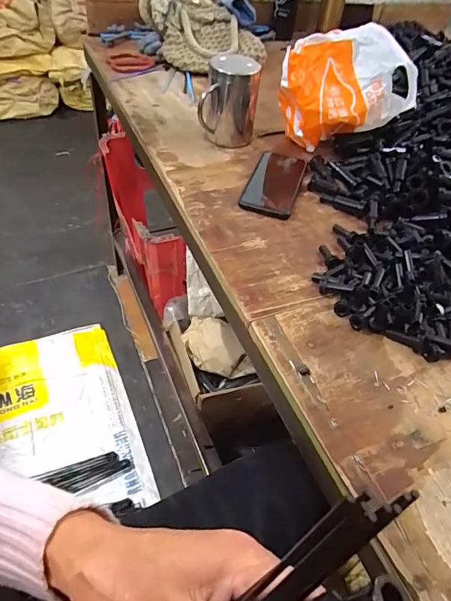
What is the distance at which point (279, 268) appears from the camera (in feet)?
1.666

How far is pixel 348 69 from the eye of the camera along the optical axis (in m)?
0.626

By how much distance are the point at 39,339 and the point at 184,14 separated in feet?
3.084

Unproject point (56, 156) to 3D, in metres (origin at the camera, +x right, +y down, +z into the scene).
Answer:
(-0.768, -0.654, 1.927)

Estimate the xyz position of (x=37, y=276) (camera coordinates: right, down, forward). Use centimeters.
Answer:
(-62.5, -8.0, 142.4)

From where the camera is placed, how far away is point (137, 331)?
1.287m

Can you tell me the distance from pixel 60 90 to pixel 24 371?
1.501 m

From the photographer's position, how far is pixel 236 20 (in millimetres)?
904

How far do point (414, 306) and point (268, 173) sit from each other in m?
0.385

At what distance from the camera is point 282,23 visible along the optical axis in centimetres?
104.8

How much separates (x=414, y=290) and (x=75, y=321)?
3.601 ft

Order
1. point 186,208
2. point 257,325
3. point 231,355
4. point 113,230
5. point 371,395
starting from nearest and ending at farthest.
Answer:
1. point 371,395
2. point 257,325
3. point 186,208
4. point 231,355
5. point 113,230

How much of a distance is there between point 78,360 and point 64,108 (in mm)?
1393

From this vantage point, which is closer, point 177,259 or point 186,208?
point 186,208

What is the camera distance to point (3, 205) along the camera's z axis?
1.660 m

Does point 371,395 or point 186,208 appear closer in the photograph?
point 371,395

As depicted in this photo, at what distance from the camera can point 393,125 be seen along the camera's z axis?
2.253 ft

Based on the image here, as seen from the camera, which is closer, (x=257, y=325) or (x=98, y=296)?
(x=257, y=325)

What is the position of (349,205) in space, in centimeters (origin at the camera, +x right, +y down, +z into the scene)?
(17.5, -13.5, 58.8)

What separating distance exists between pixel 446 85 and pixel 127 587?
965 millimetres

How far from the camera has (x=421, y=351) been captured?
435mm

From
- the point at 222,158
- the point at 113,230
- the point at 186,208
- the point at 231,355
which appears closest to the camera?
the point at 186,208

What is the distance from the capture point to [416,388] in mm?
412
